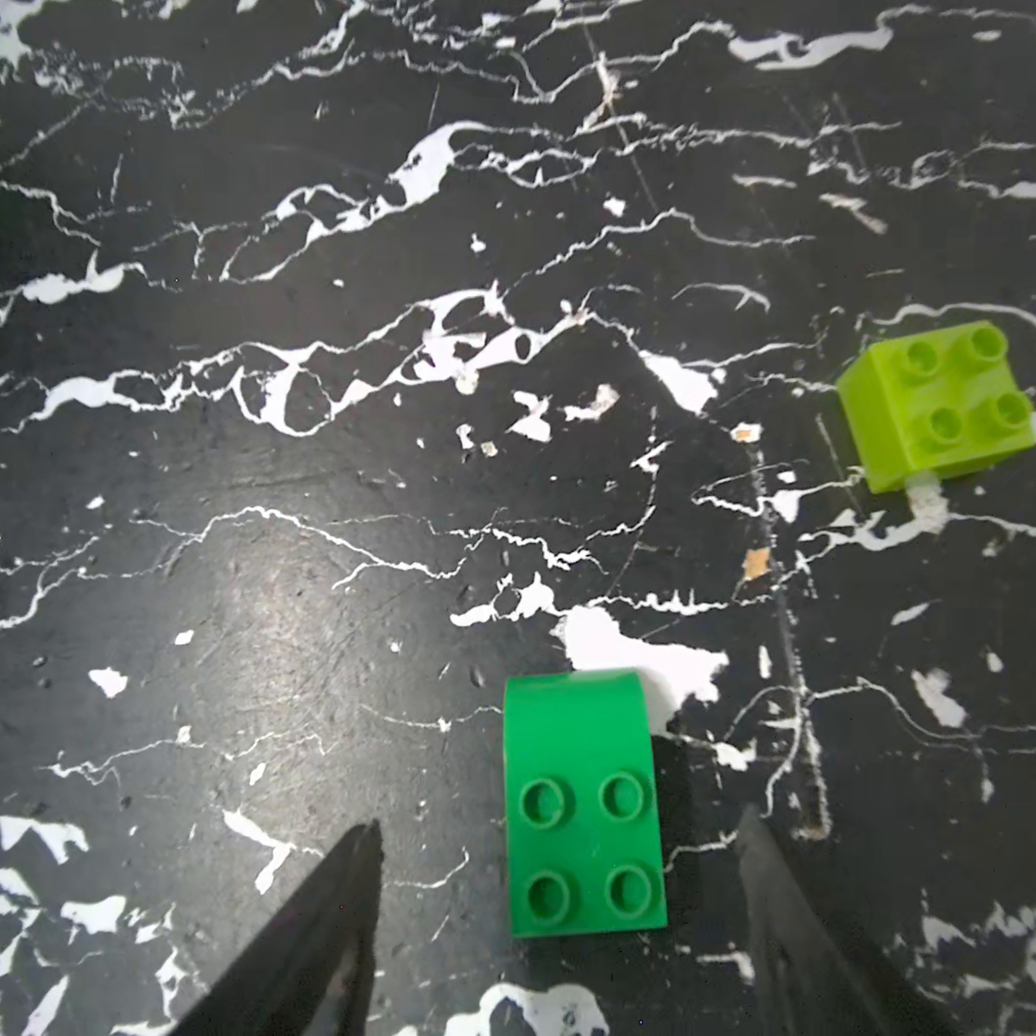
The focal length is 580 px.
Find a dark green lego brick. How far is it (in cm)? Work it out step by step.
Position in the image: (584, 847)
Endpoints: (506, 808), (654, 797)
Size in pixels = sqrt((654 - 506)^2 + (808 - 797)^2) = 148 px
Real size: about 3.0 cm
Distance = focal length * real size / size in pixels = 580 * 3.0 / 148 = 11.8 cm
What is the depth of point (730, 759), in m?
0.136
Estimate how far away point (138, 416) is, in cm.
15.2
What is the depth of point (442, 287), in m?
0.160
